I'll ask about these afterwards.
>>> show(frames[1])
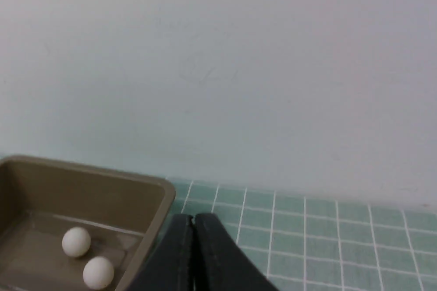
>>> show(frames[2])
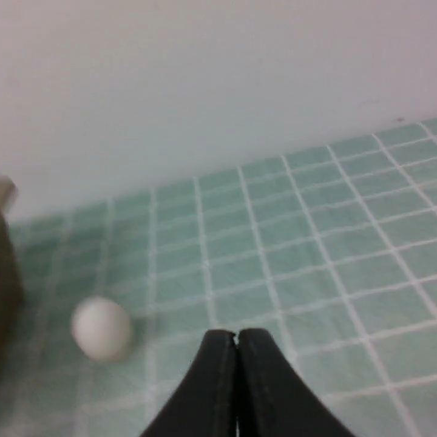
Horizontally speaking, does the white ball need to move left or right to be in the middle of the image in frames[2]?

right

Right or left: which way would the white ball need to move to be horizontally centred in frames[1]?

right

